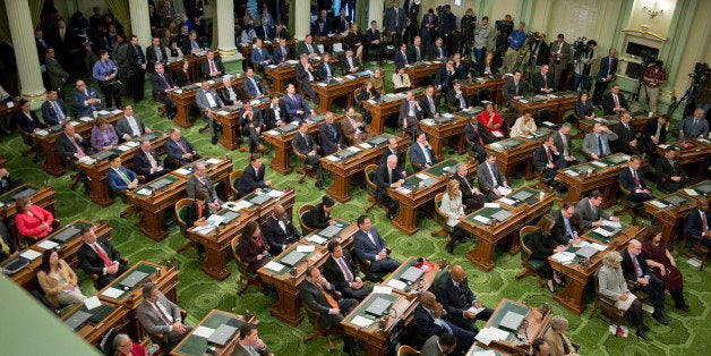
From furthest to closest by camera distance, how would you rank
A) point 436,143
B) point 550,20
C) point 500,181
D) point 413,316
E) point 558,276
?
point 550,20
point 436,143
point 500,181
point 558,276
point 413,316

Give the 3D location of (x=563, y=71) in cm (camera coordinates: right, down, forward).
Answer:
(539, -275, 1650)

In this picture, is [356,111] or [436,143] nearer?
[436,143]

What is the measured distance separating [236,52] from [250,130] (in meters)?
4.75

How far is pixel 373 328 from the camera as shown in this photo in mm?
6809

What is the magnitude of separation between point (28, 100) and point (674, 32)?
47.3 feet

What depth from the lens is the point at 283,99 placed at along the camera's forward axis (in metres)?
12.7

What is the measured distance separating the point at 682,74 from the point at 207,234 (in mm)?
12368

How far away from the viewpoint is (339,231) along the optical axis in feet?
28.1

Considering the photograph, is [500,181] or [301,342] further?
[500,181]

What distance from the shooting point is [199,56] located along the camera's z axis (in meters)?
15.6

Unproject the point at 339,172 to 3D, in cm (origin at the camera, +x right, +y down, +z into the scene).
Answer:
(-28, -9, 1065)

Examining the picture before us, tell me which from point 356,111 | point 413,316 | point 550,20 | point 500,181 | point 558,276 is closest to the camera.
point 413,316

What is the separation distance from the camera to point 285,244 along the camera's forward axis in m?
8.60

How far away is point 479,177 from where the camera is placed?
1030 cm

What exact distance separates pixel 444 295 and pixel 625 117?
695cm

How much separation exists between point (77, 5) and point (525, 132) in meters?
12.5

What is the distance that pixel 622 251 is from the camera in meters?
8.59

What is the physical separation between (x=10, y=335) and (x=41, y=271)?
6.93m

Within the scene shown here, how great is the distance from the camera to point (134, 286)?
719 cm

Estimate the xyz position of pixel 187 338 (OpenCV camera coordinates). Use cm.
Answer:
(-171, 163, 646)

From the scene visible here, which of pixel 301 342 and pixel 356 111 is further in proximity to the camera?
pixel 356 111

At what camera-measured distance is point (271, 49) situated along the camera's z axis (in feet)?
56.8
